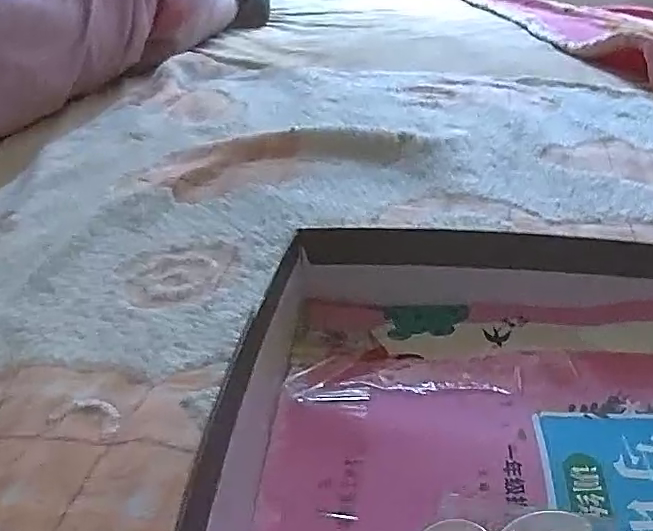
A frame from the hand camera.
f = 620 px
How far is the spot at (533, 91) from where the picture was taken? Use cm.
Roughly 58.6 centimeters from the viewpoint.

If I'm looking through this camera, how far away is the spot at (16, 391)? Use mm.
The camera is 249 millimeters from the spot at (16, 391).

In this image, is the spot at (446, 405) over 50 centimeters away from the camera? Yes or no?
No

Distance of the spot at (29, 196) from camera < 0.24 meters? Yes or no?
No

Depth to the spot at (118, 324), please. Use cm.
Estimated at 28.8 centimeters.

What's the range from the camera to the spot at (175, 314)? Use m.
Approximately 0.292 meters.

